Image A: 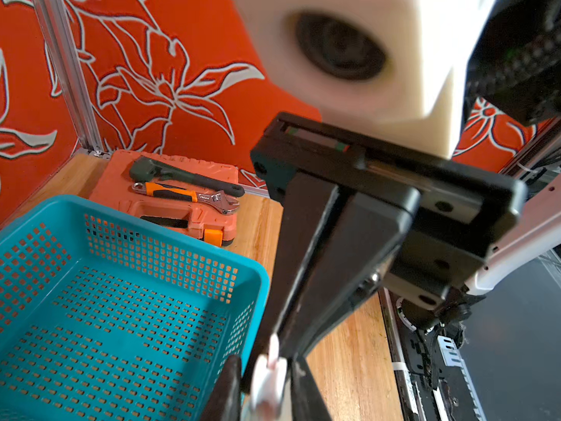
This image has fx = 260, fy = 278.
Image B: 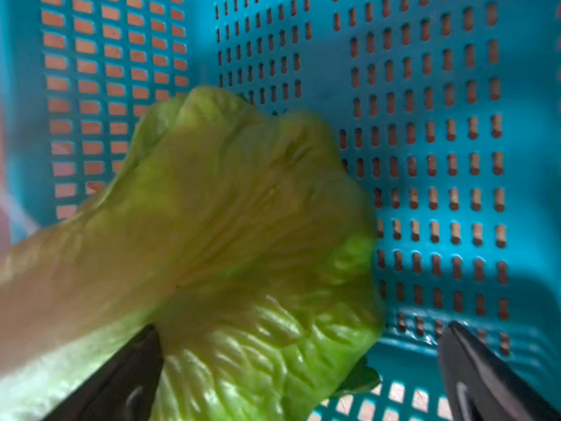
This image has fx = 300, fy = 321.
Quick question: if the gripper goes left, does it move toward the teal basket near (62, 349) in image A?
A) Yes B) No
A
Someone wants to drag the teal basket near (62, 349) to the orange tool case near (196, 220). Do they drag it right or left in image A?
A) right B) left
A
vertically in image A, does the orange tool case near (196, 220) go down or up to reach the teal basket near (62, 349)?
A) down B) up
A
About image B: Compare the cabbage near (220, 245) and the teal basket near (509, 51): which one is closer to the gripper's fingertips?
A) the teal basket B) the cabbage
B
